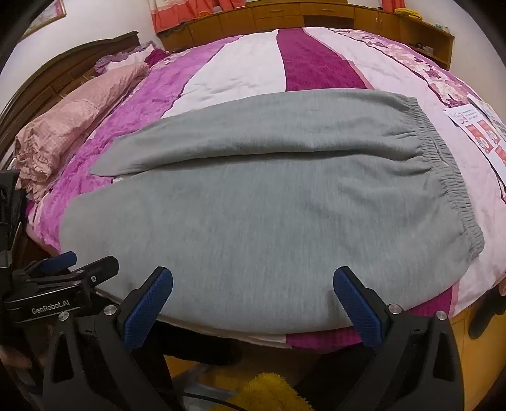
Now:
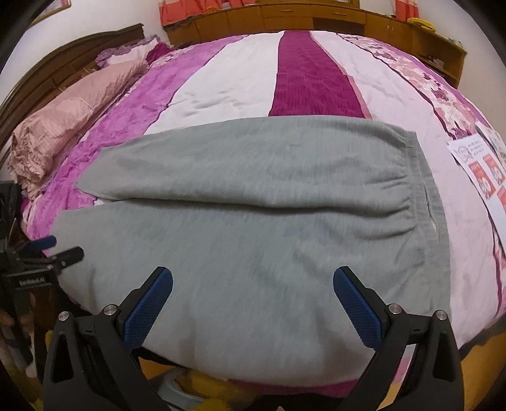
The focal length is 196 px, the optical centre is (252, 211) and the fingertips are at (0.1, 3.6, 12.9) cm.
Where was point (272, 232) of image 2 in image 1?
[314, 173]
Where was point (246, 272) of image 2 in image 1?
[296, 208]
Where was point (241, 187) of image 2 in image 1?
[279, 138]
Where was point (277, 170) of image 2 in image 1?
[307, 126]
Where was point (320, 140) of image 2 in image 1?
[337, 106]
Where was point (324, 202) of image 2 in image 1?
[355, 145]
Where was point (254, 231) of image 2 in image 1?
[296, 173]
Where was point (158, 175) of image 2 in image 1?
[188, 140]
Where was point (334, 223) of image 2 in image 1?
[366, 162]
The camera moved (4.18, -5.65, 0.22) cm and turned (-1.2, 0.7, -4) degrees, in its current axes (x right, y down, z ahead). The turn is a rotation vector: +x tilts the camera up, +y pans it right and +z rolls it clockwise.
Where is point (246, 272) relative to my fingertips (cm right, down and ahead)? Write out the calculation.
Same point in image 1: (296, 208)
Lens distortion: small
Without the rotation = (296, 208) rotated by (1.2, -0.7, 4) degrees = (294, 207)
Shift in y = 207 − 272 = -65 px
Pixels from centre = 207 − 211 = -4 px
Depth = (focal length × move down − pixels from centre × move ahead) / shift = (196 × (-5.65) − (-4) × 0.22) / (-65) = (-1107.4 − (-0.88)) / (-65) = -1106.52 / (-65) = 17.0 cm
Right of the camera ≈ -0.6 cm
Down from the camera ≈ 5.5 cm
From the fingertips = (right, down, depth) − fingertips = (-0.6, 5.5, 17.0) − (0.1, 3.6, 12.9) = (-0.7, 1.9, 4.1) cm
Between the fingers? no
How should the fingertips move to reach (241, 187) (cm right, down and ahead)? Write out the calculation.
Same point in image 1: (279, 138)
Lens distortion: too large to triangulate
Depth ≈ 19.7 cm
Right of the camera = (x − centre x) × depth / focal length = (241 − 252) × 19.7 / 196 = -1.1 cm
Down from the camera = (y − centre y) × depth / focal length = (187 − 211) × 19.7 / 196 = -2.4 cm
From the fingertips = (right, down, depth) − fingertips = (-1.1, -2.4, 19.7) − (0.1, 3.6, 12.9) = (-1.2, -6.0, 6.8) cm
Between the fingers? no
